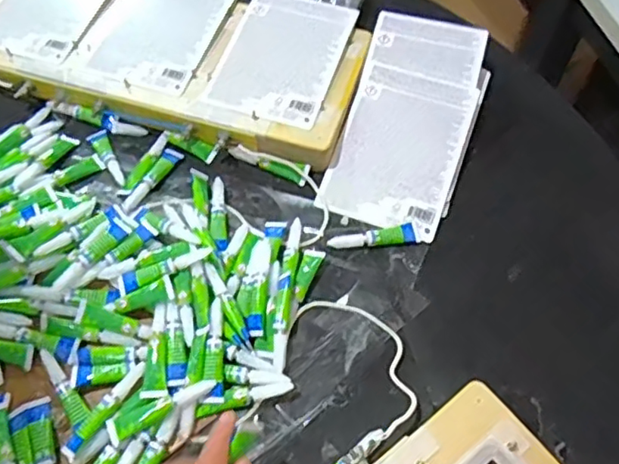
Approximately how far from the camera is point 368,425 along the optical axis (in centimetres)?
46.3

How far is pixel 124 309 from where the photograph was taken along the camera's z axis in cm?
48.5

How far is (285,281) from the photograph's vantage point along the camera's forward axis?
0.499 metres

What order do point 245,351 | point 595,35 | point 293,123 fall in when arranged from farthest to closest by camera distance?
point 595,35 > point 293,123 > point 245,351

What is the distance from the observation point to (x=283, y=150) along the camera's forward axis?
0.573m

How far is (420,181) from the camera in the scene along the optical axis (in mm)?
562

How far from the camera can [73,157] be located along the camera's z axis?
0.583m

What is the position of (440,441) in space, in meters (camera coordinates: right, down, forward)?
(0.092, 0.147, 0.425)

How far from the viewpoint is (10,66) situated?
601mm

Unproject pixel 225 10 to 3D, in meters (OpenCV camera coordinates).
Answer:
(-0.090, -0.240, 0.637)

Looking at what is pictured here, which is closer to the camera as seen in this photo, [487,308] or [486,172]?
[487,308]

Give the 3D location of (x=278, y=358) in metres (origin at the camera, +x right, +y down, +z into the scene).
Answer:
(-0.025, 0.101, 0.477)

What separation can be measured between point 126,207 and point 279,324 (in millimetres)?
188

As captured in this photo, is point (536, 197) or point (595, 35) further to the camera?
point (595, 35)

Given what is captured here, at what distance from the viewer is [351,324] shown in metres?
0.504

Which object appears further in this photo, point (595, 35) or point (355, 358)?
point (595, 35)

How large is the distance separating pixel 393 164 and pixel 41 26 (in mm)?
396

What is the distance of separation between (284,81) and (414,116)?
0.132 m

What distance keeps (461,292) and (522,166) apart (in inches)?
6.16

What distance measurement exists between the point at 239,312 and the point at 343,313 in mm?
88

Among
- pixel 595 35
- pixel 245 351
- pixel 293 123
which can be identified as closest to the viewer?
pixel 245 351

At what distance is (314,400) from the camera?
476mm

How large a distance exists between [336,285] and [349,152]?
0.444 feet
